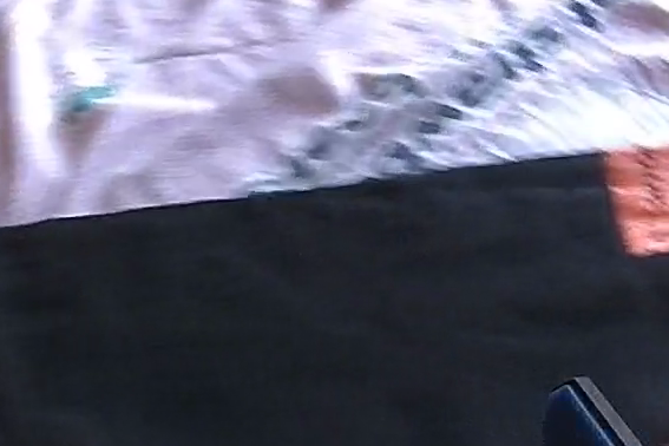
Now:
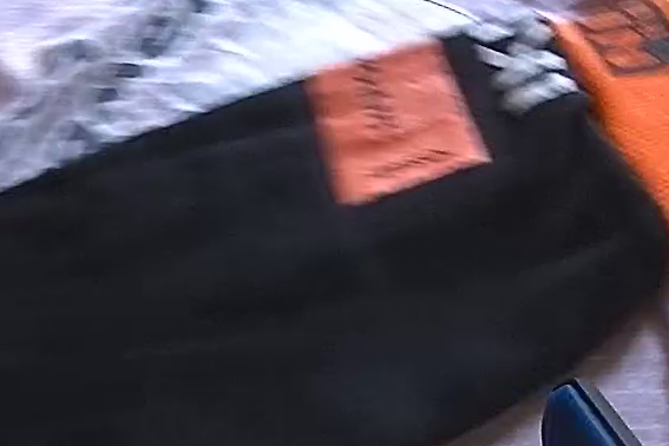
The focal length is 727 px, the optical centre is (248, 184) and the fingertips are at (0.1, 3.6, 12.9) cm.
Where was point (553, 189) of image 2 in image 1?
out of view
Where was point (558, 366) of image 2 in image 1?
out of view
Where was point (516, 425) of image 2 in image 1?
out of view
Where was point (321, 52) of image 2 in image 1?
[608, 134]
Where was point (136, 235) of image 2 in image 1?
[465, 246]
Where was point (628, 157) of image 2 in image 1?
out of view
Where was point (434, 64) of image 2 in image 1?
out of view
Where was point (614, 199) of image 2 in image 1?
out of view
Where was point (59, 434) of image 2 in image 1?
[393, 394]
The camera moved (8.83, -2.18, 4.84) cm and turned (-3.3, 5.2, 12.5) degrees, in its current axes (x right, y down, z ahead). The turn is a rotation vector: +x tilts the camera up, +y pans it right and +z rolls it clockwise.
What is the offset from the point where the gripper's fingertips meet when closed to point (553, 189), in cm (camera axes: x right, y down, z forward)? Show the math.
In image 1: out of view, so can't triangulate
Depth ~ 17.4 cm
Right of the camera ~ 7.8 cm
Down from the camera ~ 0.1 cm
From the fingertips = (right, down, depth) - fingertips = (7.8, 0.1, 17.4) - (0.1, 3.6, 12.9) = (7.7, -3.5, 4.5) cm
Would the fingertips close on that exact spot? no
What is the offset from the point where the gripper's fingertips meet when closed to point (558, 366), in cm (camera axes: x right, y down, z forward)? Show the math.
In image 1: out of view, so can't triangulate
Depth ~ 15.8 cm
Right of the camera ~ 7.4 cm
Down from the camera ~ 4.3 cm
From the fingertips = (right, down, depth) - fingertips = (7.4, 4.3, 15.8) - (0.1, 3.6, 12.9) = (7.3, 0.7, 2.9) cm
Would the fingertips close on that exact spot? no
